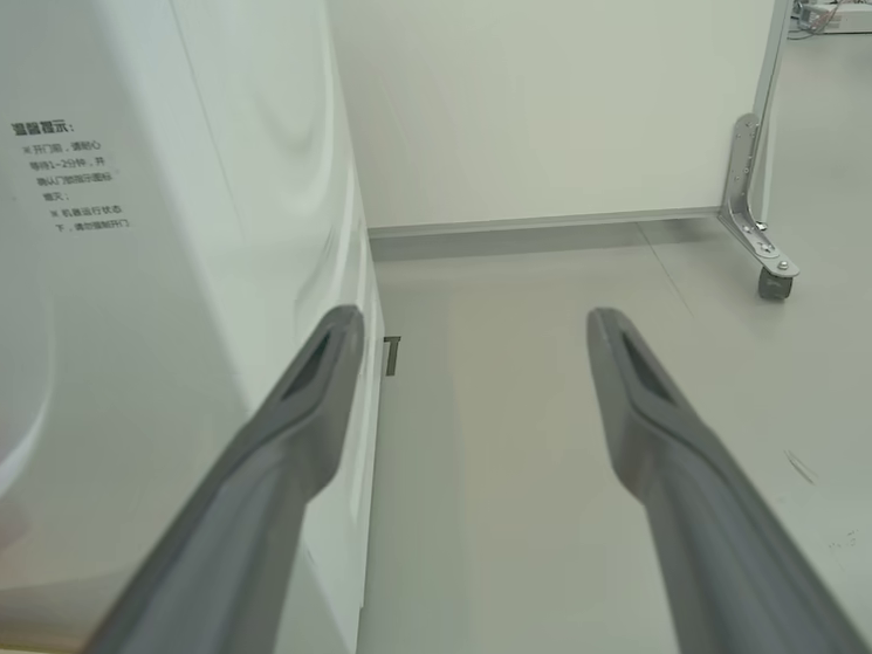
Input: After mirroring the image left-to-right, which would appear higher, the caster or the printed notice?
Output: the printed notice
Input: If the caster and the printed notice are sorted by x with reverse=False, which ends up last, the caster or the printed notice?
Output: the caster
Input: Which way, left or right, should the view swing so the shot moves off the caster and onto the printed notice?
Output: left
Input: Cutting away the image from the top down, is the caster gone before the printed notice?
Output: no
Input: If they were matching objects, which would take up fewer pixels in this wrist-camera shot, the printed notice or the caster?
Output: the caster
